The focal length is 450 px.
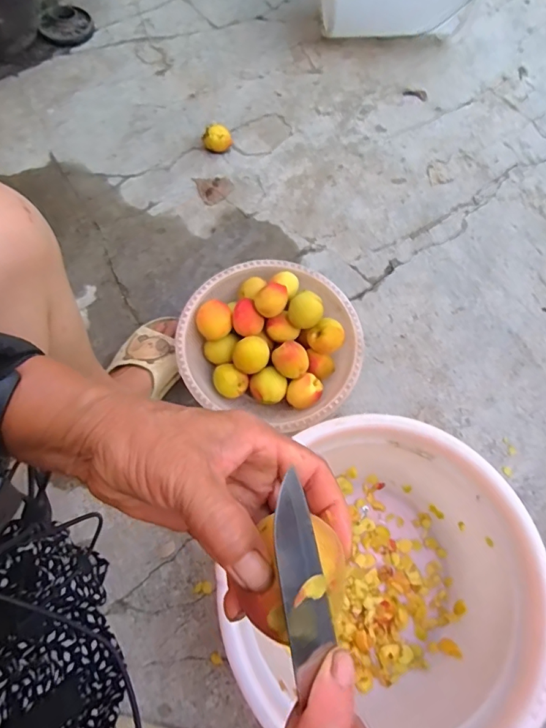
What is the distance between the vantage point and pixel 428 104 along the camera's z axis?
97.4cm

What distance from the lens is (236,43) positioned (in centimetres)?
100.8

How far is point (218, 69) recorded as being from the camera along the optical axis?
97.5 cm

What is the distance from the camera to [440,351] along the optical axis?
29.95 inches

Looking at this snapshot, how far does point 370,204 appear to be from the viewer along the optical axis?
870mm

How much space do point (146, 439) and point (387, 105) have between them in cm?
102.2

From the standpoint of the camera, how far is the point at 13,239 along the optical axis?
0.283 meters

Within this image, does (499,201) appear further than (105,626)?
Yes

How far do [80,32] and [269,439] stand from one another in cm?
115.4

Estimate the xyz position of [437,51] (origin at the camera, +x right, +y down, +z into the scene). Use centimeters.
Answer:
(39.5, -75.1, 103.5)

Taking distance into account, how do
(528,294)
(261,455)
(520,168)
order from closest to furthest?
1. (261,455)
2. (528,294)
3. (520,168)

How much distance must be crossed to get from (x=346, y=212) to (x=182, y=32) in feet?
2.011

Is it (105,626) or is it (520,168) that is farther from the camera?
(520,168)

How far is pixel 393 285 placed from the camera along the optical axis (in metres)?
0.808

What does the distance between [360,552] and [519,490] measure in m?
0.267

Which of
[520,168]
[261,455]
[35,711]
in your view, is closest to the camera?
[261,455]

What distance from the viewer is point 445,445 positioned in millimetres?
564

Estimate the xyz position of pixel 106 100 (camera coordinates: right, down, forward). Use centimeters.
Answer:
(-35.8, -56.8, 93.2)

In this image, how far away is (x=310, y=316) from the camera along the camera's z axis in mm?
650

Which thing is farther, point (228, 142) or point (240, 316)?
point (228, 142)

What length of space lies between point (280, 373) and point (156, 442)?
0.464 meters

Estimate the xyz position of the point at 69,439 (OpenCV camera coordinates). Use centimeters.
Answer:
(-10.2, 3.8, 22.5)

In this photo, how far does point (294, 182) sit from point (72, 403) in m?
0.775
